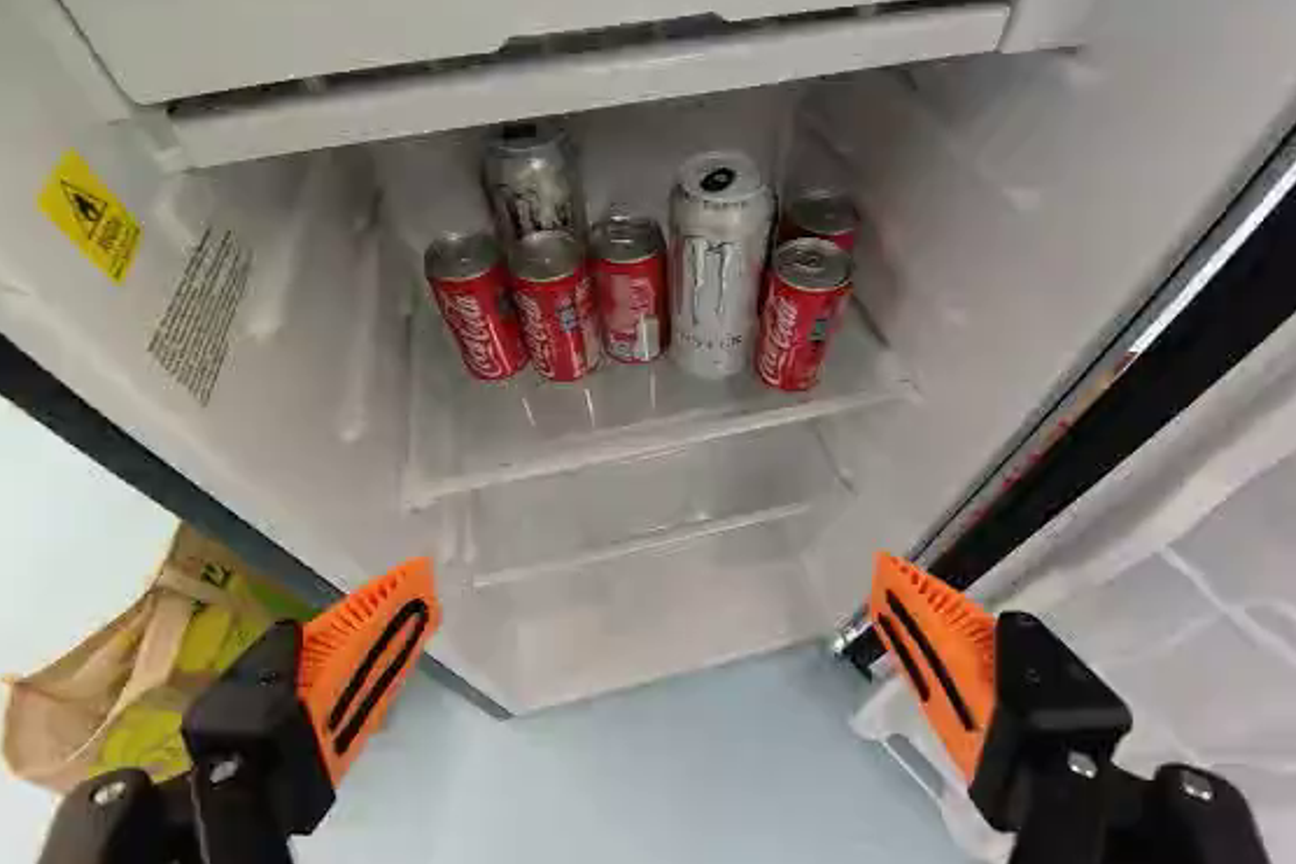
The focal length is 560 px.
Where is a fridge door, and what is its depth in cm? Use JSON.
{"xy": [1259, 636], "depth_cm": 22.6}
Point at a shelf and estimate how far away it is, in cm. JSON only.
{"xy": [665, 434], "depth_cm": 41.4}
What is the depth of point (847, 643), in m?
0.677
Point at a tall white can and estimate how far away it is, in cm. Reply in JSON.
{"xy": [716, 268], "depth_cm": 35.8}
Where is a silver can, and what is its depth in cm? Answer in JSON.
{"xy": [534, 182], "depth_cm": 37.5}
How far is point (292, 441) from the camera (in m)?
0.265
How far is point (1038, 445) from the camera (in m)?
0.348
